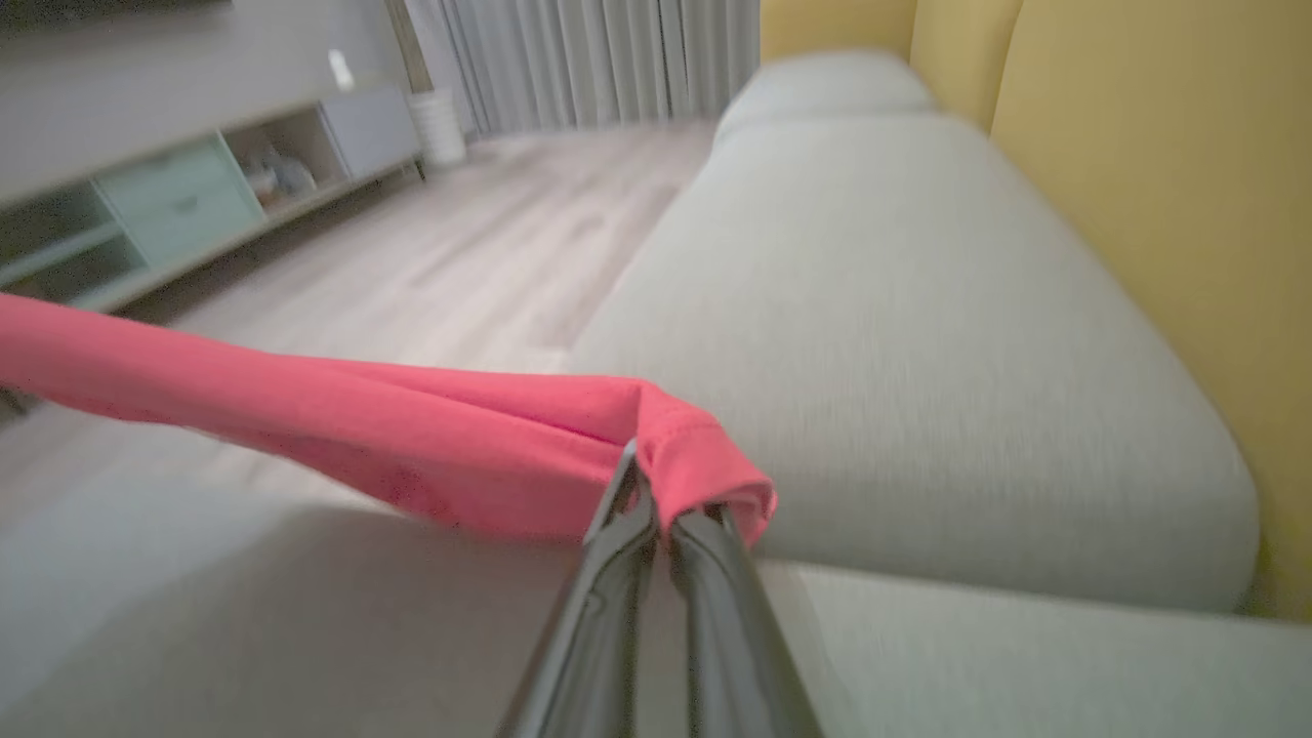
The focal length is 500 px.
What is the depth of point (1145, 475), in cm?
31.8
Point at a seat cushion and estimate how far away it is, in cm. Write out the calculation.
Location: (831, 83)
Opposite edges: (734, 100), (917, 76)
Size in pixels = sqrt((917 - 734)**2 + (100 - 76)**2) = 185 px
True size ~ 52.6 cm
Depth = focal length * true size / size in pixels = 500 * 52.6 / 185 = 142.2 cm
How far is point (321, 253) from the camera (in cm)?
196.5
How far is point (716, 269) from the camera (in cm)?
56.5
